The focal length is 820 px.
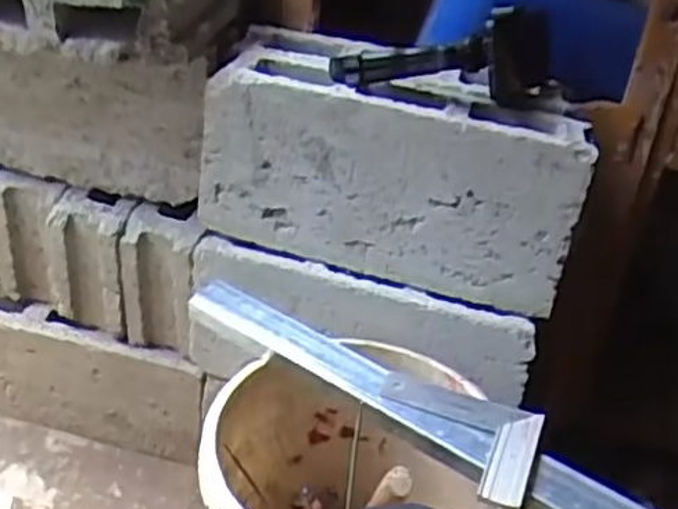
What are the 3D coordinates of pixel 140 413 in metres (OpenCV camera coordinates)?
(-0.277, 0.223, 1.138)

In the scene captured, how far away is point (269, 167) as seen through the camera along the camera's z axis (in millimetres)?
879

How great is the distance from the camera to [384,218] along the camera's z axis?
2.920 feet

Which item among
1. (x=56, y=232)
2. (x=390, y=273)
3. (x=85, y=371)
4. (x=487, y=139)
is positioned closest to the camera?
(x=487, y=139)

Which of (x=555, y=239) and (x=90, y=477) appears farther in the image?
(x=90, y=477)

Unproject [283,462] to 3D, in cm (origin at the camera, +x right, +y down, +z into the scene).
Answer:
(-6.7, 25.0, 98.4)

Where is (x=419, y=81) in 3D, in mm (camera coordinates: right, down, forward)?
(85, -183, 874)

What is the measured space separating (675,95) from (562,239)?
0.290m

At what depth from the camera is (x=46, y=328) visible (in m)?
1.100

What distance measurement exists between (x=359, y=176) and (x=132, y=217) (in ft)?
1.023

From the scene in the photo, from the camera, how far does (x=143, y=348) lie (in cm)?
109.9

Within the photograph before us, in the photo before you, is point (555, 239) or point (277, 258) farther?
point (277, 258)

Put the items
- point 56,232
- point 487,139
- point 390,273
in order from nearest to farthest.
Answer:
1. point 487,139
2. point 390,273
3. point 56,232

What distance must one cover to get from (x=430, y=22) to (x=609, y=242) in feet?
1.363

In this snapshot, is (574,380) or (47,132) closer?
(47,132)

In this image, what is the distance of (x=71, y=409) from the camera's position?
117.4cm

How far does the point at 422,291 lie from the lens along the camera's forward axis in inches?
36.23

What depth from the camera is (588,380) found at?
1218mm

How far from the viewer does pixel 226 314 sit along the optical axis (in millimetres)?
890

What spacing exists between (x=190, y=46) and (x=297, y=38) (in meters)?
0.181

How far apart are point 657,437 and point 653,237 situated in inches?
13.54

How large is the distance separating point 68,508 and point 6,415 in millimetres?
199

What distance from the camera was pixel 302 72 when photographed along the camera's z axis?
878 mm
